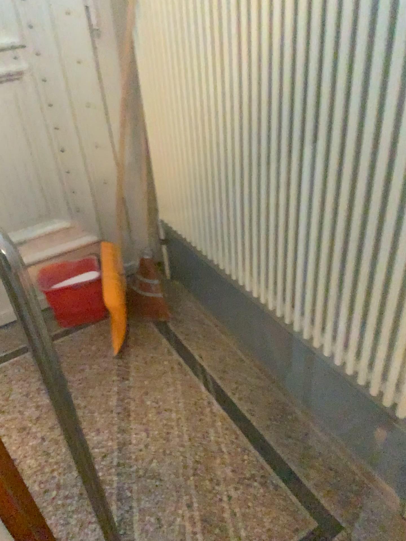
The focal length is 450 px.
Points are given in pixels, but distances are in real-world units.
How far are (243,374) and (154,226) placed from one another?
97 cm

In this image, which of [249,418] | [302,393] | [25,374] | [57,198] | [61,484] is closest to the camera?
[302,393]

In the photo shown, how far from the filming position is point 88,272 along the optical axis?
2.30 meters

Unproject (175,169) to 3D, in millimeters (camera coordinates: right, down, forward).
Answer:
(-112, -405, 1911)

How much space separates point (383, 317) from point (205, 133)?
0.96 meters

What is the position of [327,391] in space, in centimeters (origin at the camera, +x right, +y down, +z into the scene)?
(27, 27, 96)

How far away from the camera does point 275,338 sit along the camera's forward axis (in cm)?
173

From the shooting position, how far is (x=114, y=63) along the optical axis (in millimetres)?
2057

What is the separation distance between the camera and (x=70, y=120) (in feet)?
6.83

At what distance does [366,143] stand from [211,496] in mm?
1230

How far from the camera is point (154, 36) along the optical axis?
1679mm

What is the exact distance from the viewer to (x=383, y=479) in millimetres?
1211

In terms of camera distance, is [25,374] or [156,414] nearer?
[156,414]

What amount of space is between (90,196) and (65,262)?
0.39m

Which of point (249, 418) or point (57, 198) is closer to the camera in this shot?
point (249, 418)

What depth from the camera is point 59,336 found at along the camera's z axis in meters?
2.27

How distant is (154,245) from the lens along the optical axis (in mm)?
2518

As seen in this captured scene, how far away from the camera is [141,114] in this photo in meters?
1.98

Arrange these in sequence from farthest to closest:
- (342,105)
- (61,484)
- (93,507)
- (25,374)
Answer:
(25,374), (61,484), (342,105), (93,507)

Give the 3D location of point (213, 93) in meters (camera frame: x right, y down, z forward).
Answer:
(0.03, -0.50, 1.32)

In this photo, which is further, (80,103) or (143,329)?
(143,329)

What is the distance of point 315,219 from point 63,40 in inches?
60.6

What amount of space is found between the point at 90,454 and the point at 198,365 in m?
0.58
